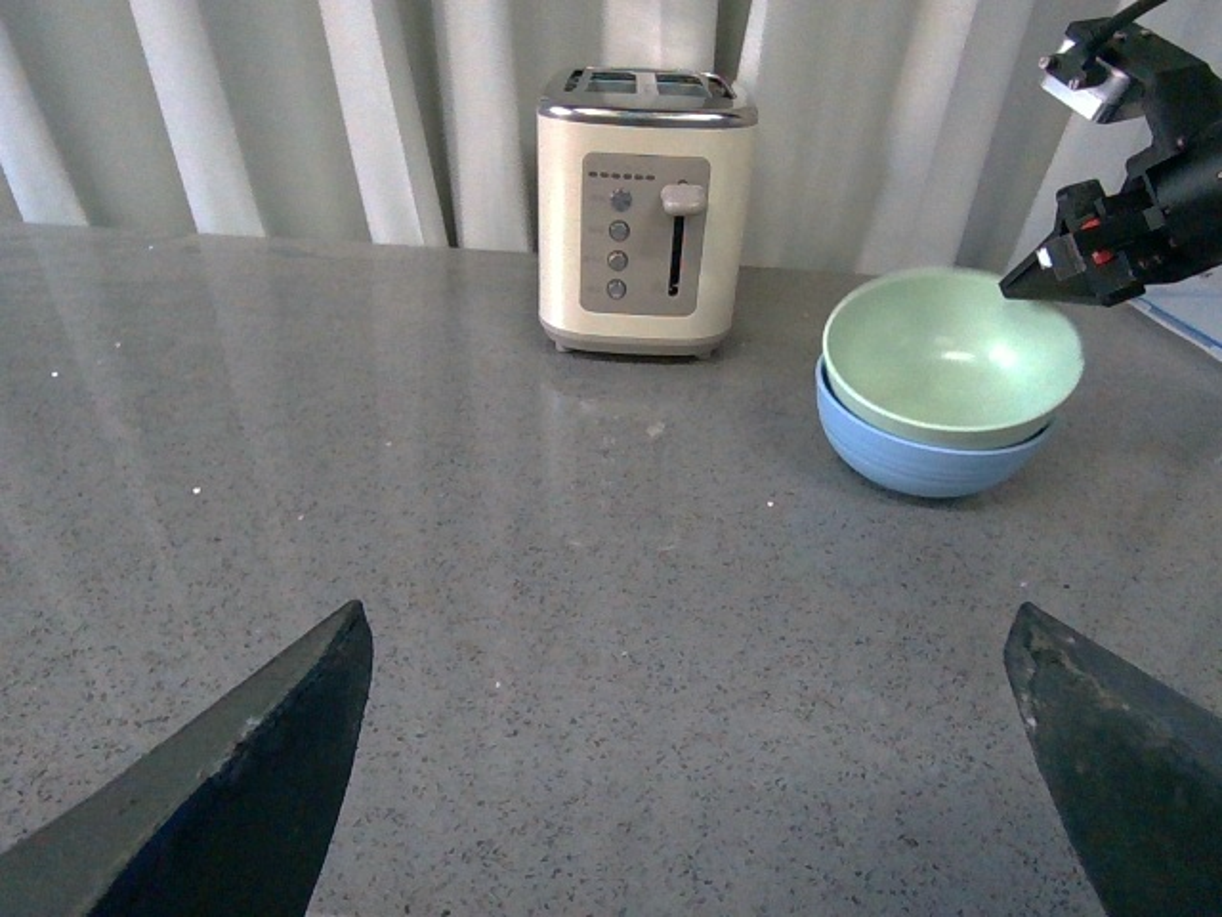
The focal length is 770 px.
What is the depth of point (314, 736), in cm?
8.3
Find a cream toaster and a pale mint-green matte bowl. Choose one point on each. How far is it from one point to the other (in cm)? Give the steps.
Cream toaster: pixel (646, 211), depth: about 51.5 cm
Pale mint-green matte bowl: pixel (951, 358), depth: about 49.3 cm
Offset across the image: about 22.2 cm
Depth offset = 51.5 - 49.3 = 2.2 cm
Distance = sqrt(offset across the image^2 + depth offset^2) = sqrt(22.2^2 + 2.2^2) = 22.3 cm
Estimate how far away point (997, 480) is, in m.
0.42
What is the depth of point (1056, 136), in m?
0.70
